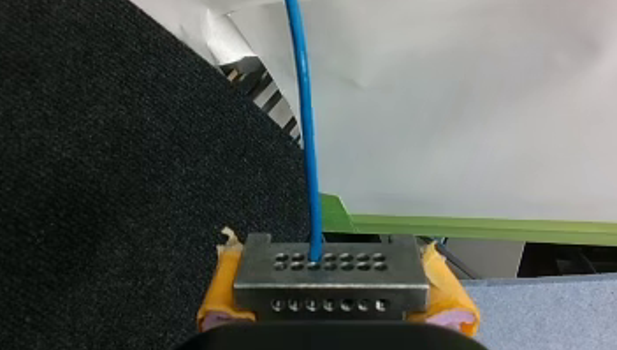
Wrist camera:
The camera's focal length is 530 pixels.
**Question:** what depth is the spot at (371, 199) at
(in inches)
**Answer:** Close to 17.3 inches.

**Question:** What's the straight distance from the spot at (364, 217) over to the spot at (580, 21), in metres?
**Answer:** Estimated: 0.245 metres.

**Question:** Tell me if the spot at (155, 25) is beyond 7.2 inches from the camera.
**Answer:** Yes.

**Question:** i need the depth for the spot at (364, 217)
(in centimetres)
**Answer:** Roughly 46.0 centimetres.

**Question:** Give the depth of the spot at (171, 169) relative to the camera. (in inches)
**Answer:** I'd say 15.1 inches.

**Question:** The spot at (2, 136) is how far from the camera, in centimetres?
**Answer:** Looks like 33.4 centimetres.

